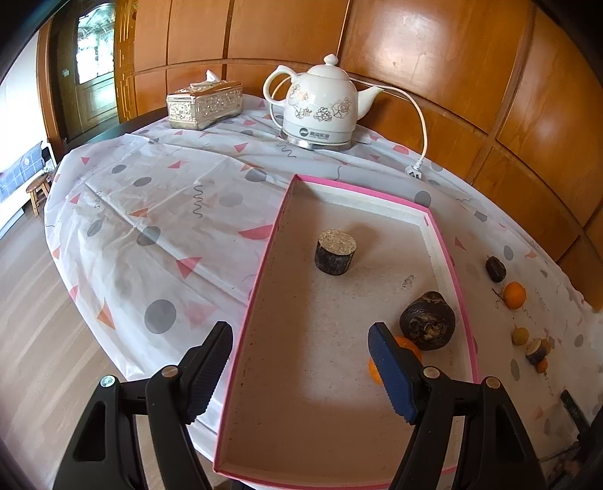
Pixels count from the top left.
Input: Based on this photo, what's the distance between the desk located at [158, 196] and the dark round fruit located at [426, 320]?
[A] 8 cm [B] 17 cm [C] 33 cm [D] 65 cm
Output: [C] 33 cm
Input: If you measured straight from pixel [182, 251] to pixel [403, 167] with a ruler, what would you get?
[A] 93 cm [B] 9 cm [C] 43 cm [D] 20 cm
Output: [C] 43 cm
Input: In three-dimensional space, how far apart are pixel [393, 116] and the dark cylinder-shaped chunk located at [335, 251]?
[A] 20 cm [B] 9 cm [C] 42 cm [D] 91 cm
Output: [C] 42 cm
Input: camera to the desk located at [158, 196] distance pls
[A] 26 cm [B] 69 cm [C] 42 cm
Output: [A] 26 cm
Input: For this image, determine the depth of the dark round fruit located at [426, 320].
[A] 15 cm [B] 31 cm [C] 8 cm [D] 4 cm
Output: [A] 15 cm
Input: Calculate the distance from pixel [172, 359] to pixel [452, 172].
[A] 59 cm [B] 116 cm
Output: [A] 59 cm
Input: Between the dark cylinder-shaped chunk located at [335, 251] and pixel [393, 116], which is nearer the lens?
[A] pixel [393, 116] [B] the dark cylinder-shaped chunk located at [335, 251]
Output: [B] the dark cylinder-shaped chunk located at [335, 251]
